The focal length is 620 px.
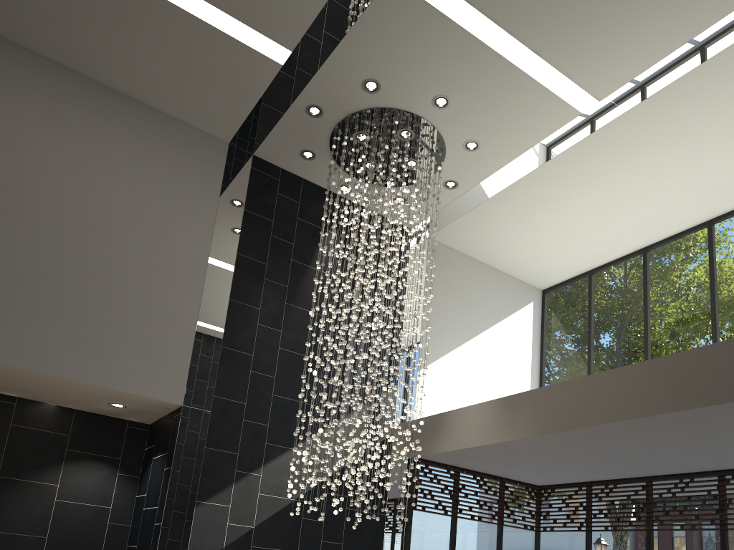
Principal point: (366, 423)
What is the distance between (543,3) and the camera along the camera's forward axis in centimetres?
503

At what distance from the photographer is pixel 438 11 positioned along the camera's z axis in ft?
17.0

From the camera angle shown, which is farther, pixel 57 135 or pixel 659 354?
pixel 659 354

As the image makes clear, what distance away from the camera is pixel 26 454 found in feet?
21.7

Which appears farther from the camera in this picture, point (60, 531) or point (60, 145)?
point (60, 531)

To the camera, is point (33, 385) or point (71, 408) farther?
point (71, 408)

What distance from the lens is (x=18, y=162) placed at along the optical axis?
5810mm

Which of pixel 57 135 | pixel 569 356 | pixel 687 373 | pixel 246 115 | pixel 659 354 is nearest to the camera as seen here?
pixel 687 373

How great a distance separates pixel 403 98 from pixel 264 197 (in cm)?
198

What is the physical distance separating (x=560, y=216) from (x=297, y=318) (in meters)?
3.60

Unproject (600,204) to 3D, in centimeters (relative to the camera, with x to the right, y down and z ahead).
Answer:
(283, -266, 751)

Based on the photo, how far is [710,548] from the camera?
677 centimetres

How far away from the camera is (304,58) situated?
581 centimetres

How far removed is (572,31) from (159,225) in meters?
4.29

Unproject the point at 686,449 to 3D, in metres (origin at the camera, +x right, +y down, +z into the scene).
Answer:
(3.13, 0.26, 6.06)

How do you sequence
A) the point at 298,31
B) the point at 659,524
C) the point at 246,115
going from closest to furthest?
1. the point at 298,31
2. the point at 246,115
3. the point at 659,524

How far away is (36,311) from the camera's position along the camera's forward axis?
5703 millimetres

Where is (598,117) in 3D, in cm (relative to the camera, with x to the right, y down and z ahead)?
(230, -305, 616)

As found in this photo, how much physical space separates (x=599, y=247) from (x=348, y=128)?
12.7 ft

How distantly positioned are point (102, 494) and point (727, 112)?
7.55m

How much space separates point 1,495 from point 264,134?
481 cm

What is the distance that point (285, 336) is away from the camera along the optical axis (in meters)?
7.10

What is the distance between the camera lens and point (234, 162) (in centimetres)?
708
